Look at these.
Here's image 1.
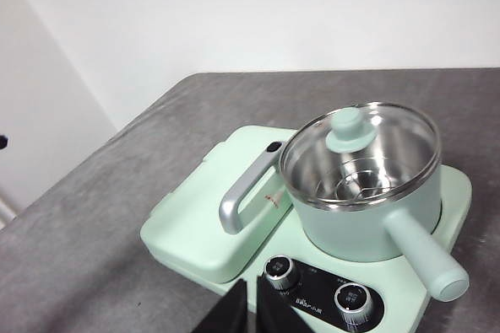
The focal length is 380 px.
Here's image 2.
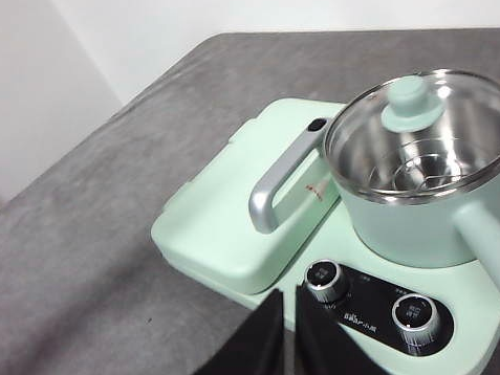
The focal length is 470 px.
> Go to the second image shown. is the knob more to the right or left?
Right
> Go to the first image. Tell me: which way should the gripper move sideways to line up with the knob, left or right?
Right
